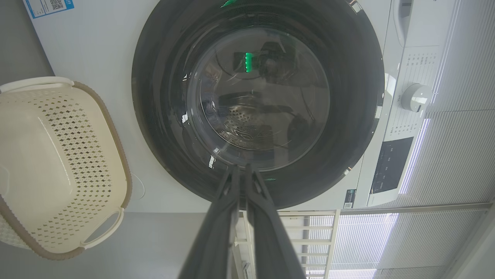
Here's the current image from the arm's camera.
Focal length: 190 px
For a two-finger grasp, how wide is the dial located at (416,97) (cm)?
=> 5.9 cm
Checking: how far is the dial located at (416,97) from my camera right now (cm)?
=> 40.1 cm
